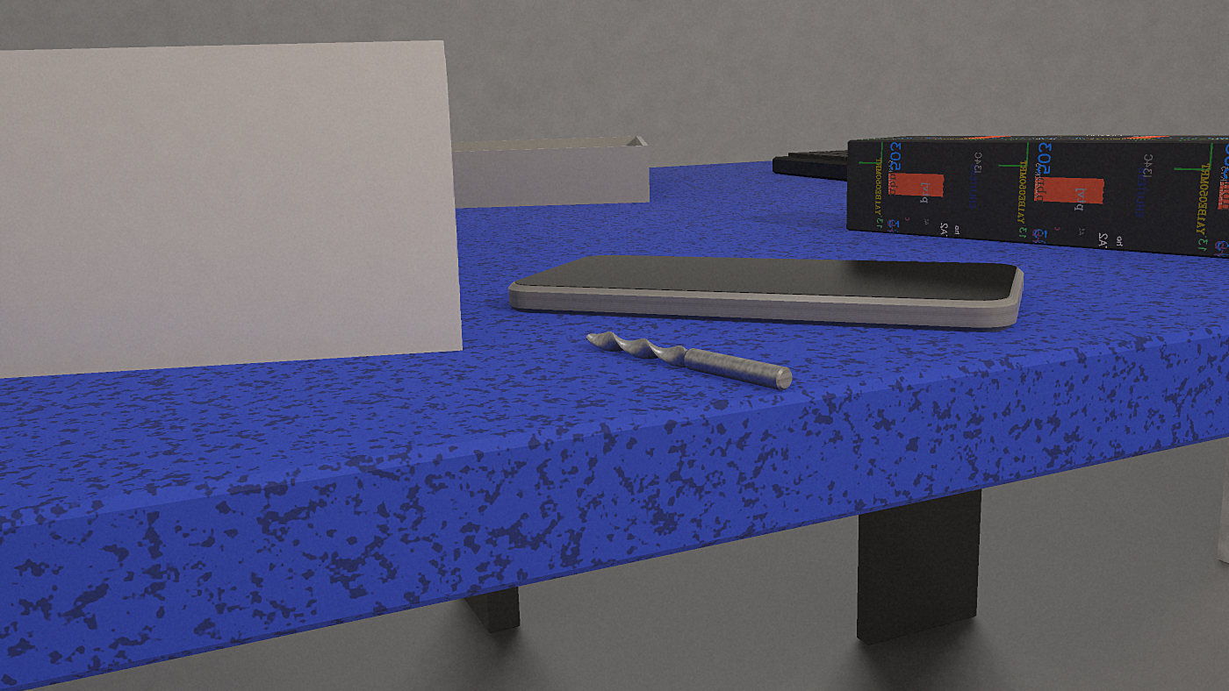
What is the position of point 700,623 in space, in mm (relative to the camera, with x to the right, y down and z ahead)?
(168, 540, 2141)

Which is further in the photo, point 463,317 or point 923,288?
point 463,317

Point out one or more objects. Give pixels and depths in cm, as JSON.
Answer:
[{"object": "tray", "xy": [550, 172], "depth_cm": 67.6}]

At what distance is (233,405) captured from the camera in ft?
0.755

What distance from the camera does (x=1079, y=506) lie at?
8.811 feet

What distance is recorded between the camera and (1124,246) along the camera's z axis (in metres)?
0.409

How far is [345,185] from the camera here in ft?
0.866

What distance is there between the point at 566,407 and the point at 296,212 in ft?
0.297

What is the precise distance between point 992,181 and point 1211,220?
0.085 metres

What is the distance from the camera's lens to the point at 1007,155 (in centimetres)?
43.7

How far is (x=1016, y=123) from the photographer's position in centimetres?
386.5

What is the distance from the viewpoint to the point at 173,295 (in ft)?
0.864

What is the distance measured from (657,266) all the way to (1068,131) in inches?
154.74

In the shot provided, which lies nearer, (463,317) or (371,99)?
(371,99)

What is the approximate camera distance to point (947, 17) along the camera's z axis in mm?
3782

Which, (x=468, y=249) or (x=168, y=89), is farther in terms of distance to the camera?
(x=468, y=249)

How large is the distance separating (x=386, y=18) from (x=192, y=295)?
3.688 meters

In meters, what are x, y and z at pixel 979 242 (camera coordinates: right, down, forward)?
(0.148, -0.042, 0.447)
